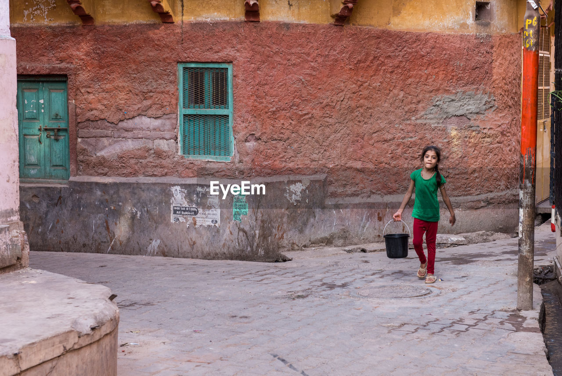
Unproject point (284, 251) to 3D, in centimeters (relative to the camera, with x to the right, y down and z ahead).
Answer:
(5, 91, 925)

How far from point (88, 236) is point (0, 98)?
188 inches

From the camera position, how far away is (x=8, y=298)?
13.1 feet

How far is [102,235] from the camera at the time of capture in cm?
947

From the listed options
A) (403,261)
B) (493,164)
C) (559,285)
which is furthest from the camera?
(493,164)

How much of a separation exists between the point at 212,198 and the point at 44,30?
12.1 ft

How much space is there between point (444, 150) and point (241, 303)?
499cm

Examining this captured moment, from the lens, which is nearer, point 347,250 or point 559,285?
point 559,285

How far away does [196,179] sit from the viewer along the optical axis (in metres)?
9.31

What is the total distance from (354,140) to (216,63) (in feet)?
7.73

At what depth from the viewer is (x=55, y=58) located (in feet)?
31.9

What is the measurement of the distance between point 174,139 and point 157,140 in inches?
10.3

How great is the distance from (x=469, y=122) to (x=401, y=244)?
3338 millimetres

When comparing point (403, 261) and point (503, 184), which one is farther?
point (503, 184)

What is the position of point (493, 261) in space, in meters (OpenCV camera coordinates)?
(2.78, 0.96, 8.38)

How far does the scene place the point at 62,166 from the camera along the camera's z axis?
1003 cm

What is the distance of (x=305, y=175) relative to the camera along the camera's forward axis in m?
9.52

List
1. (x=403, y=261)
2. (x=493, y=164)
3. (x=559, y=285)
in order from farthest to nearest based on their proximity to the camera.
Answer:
(x=493, y=164) → (x=403, y=261) → (x=559, y=285)

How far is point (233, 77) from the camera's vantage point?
30.7 ft

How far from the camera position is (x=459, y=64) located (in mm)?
9969

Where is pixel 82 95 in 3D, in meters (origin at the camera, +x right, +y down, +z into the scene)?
(-3.01, -1.40, 9.69)

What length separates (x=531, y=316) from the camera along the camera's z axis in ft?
18.4
